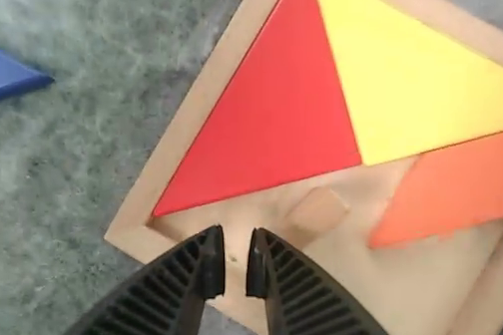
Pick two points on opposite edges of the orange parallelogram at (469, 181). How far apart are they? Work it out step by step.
Actual size ≈ 2.5 cm
Opposite edges: (459, 144), (480, 222)
Apparent size = √((480 − 459)² + (222 − 144)²) = 81 px
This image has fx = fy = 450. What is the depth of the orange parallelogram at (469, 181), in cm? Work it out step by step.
Distance from the camera = focal length × actual size ÷ apparent size = 450 × 2.5 ÷ 81 = 13.9 cm
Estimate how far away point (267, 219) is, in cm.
15.0
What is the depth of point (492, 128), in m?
0.143
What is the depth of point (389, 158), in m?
0.143
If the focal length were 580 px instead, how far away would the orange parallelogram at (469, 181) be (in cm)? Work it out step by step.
Distance from the camera = focal length × actual size ÷ apparent size = 580 × 2.5 ÷ 81 = 17.9 cm
